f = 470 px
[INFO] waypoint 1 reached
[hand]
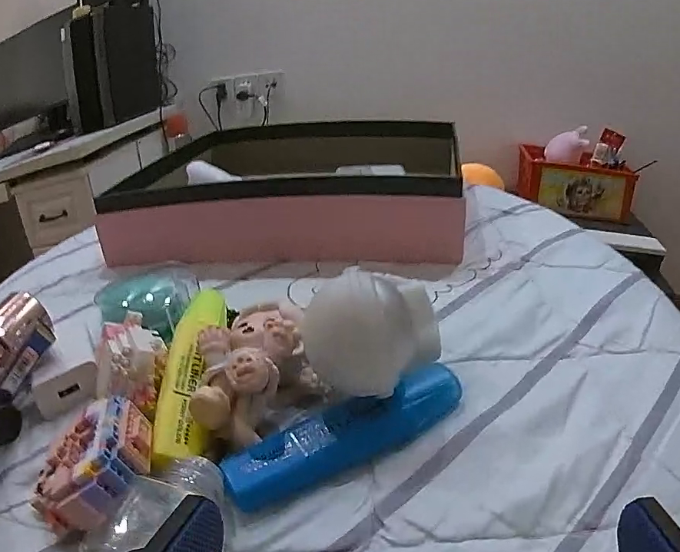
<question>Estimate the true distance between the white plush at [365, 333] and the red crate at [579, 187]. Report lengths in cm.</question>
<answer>I'd say 122.8 cm.</answer>
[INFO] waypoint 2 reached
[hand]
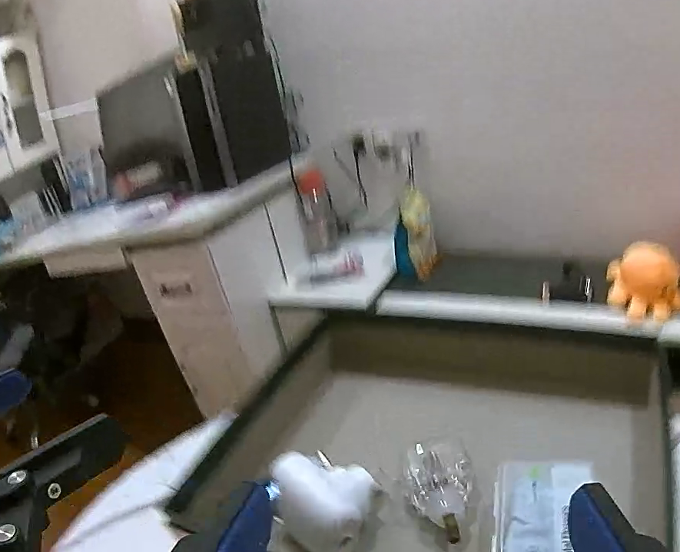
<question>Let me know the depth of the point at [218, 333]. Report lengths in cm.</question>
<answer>Its depth is about 119.1 cm.</answer>
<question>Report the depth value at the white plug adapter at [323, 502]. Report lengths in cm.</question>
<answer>23.5 cm.</answer>
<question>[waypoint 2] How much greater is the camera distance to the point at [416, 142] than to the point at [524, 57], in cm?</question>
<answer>by 23.8 cm</answer>
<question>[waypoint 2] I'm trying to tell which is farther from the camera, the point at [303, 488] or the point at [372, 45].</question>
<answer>I'd go with the point at [372, 45].</answer>
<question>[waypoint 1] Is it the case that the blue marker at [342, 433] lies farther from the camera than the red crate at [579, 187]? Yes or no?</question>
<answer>no</answer>
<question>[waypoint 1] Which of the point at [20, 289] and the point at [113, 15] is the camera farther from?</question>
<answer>That would be the point at [113, 15].</answer>
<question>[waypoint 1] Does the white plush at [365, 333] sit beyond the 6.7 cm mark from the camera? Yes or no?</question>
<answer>yes</answer>
